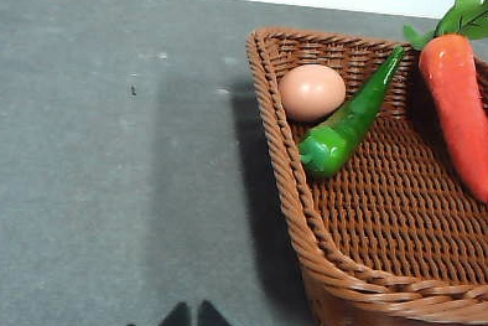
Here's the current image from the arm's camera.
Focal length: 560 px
Operator: Ignore everything else; how wide is the red-orange carrot (mm)?
Robot: 32 mm
Operator: Tell me how far into the scene the red-orange carrot sits, measured from the camera. Report lengths in mm.
Robot: 403 mm
Operator: Not the pixel distance, the real one: how far is the green pepper at (349, 119) from the basket at (409, 293) (mm)?
Robot: 198 mm
